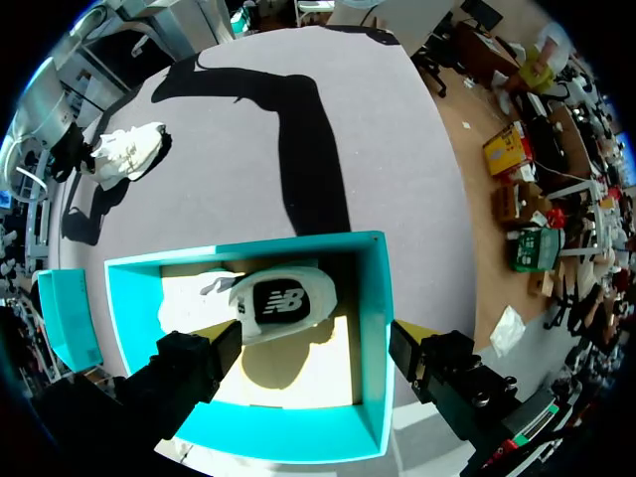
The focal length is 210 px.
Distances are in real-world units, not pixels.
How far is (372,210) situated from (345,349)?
227mm

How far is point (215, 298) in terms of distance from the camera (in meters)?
0.229

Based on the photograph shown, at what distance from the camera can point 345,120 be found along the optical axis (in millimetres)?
337

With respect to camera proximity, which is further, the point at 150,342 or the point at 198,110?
the point at 198,110

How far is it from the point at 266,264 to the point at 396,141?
311mm

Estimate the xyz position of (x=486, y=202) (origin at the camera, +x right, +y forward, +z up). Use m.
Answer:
(1.161, 1.070, 0.280)

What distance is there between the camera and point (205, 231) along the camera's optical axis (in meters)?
0.328

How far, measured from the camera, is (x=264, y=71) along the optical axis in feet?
1.153

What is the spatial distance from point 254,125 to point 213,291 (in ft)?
0.985

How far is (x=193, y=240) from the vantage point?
32.8 centimetres

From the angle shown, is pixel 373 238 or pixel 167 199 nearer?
pixel 373 238

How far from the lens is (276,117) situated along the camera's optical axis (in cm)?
34.0

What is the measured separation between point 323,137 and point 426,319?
36.3cm

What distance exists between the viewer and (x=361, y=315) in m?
0.293

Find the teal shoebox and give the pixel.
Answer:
(373, 299)

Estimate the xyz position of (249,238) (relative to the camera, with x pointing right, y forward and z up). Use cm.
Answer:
(-10.6, 32.5, 0.7)

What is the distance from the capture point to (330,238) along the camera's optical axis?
181 mm
